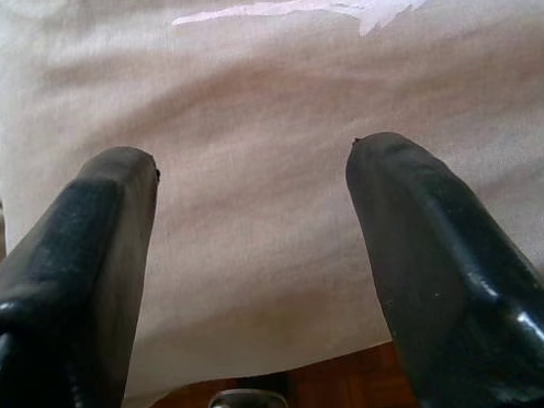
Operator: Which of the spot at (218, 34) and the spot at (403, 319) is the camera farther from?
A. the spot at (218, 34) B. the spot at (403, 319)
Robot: A
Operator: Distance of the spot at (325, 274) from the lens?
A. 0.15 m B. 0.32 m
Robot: A
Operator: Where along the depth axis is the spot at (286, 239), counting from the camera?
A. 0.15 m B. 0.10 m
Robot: A
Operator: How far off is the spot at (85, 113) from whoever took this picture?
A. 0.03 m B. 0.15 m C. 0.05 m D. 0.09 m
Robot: B
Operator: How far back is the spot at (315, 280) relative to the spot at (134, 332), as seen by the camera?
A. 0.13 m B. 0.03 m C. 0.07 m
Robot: C
